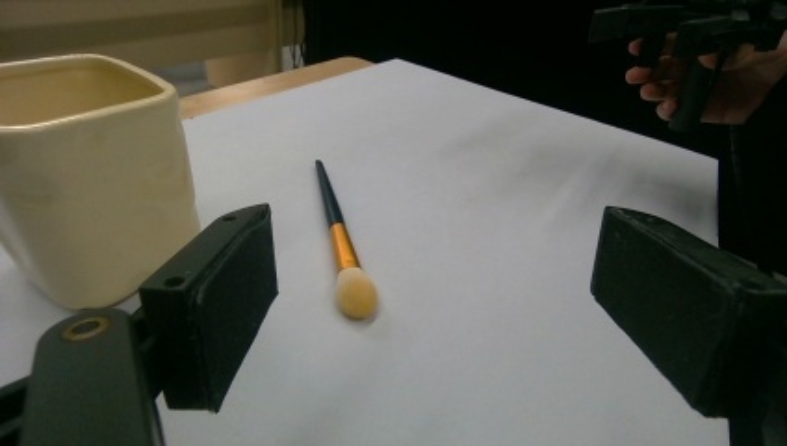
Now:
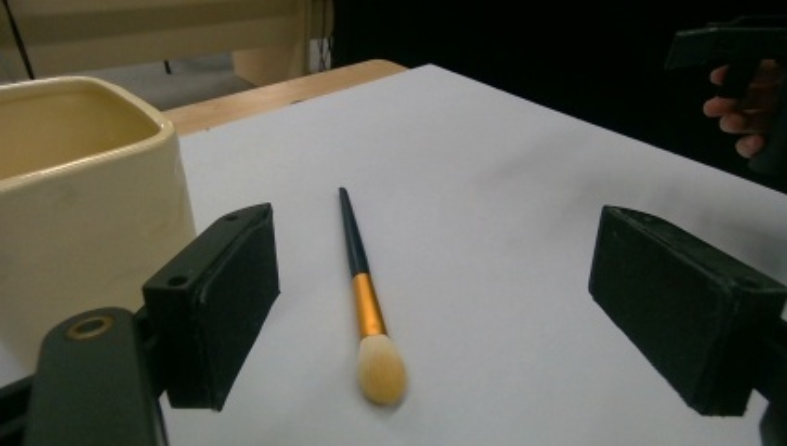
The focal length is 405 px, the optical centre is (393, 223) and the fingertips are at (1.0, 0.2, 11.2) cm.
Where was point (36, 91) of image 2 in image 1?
[52, 66]
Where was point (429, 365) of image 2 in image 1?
[398, 291]
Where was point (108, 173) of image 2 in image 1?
[125, 120]
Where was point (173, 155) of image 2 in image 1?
[175, 111]
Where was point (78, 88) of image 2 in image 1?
[88, 64]
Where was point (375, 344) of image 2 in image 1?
[351, 274]
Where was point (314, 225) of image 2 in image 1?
[294, 191]
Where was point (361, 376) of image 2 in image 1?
[339, 297]
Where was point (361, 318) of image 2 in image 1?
[338, 256]
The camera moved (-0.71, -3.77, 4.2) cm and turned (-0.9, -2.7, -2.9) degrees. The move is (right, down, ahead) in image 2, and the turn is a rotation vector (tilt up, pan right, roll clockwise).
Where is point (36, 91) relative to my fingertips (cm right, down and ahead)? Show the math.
In image 1: (52, 66)
Lens distortion: small
Without the rotation = (52, 66) rotated by (0.9, 2.7, 2.9) degrees = (89, 48)
Shift in x = 89 - 36 = 53 px
Pixels from centre = 89 - 393 = -304 px
Depth = (focal length × move right - pixels from centre × move ahead) / shift = (405 × (-0.71) - (-304) × 4.2) / 53 = (-287.55 - (-1276.8)) / 53 = 989.25 / 53 = 18.7 cm
Right of the camera ≈ -16.7 cm
Down from the camera ≈ -6.1 cm
From the fingertips = (right, down, depth) - fingertips = (-16.7, -6.1, 18.7) - (1.0, 0.2, 11.2) = (-17.7, -6.3, 7.5) cm
Would the fingertips close on that exact spot? no
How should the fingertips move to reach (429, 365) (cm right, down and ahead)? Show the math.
In image 1: (398, 291)
Lens distortion: small
Without the rotation = (398, 291) rotated by (0.9, 2.7, 2.9) degrees = (414, 285)
Shift in y = 285 - 365 = -80 px
Pixels from centre = 285 - 223 = 62 px
Depth = (focal length × move down - pixels from centre × move ahead) / shift = (405 × (-3.77) - 62 × 4.2) / (-80) = (-1526.85 - 260.4) / (-80) = -1787.25 / (-80) = 22.3 cm
Right of the camera = (x - centre x) × depth / focal length = (429 - 393) × 22.3 / 405 = 2.0 cm
Down from the camera = (y - centre y) × depth / focal length = (365 - 223) × 22.3 / 405 = 7.8 cm
From the fingertips = (right, down, depth) - fingertips = (2.0, 7.8, 22.3) - (1.0, 0.2, 11.2) = (1.0, 7.6, 11.1) cm
Would the fingertips close on that exact spot? no
